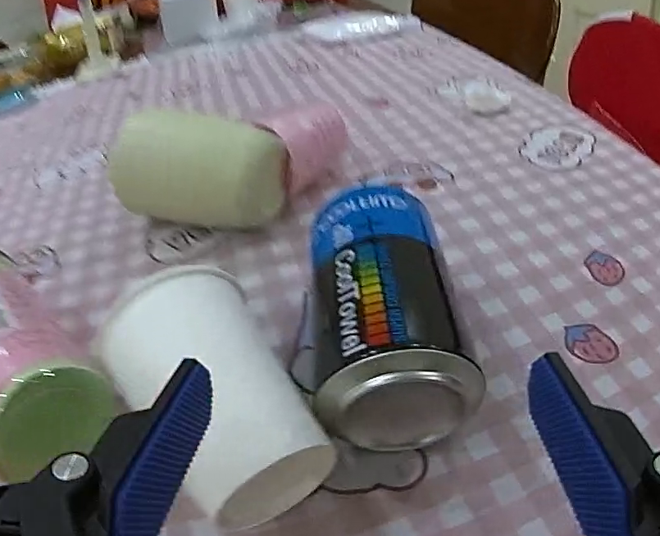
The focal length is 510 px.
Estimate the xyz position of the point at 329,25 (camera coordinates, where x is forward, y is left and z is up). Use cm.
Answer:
(70.5, 0.6, 36.6)

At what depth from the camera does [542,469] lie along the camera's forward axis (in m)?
0.187

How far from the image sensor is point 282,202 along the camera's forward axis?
335mm

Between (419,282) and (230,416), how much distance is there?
0.283 ft

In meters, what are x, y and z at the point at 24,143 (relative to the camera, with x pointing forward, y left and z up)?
(0.507, 0.365, 0.139)

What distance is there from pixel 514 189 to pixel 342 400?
0.807ft

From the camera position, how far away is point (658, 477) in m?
0.067

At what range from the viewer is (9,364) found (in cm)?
16.3

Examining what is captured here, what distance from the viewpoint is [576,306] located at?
25.7cm

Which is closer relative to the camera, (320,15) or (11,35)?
(320,15)

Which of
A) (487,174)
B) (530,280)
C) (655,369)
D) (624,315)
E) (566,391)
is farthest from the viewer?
(487,174)

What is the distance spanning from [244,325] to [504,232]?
0.633 ft

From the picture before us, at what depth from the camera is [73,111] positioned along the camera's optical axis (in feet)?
1.863

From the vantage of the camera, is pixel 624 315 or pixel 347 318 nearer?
pixel 347 318

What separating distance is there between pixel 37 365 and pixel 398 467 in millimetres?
148

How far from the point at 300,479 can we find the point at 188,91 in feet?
1.704

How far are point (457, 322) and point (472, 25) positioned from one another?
796 millimetres

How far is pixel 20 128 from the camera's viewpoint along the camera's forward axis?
21.64 inches

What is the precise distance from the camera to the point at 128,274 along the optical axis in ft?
1.010

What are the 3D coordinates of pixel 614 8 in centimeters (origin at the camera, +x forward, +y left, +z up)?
(171.8, -121.8, 110.8)

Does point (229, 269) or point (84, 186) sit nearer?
point (229, 269)

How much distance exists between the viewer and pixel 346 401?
0.169 meters

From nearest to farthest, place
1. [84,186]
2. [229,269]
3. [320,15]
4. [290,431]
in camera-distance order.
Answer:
[290,431]
[229,269]
[84,186]
[320,15]
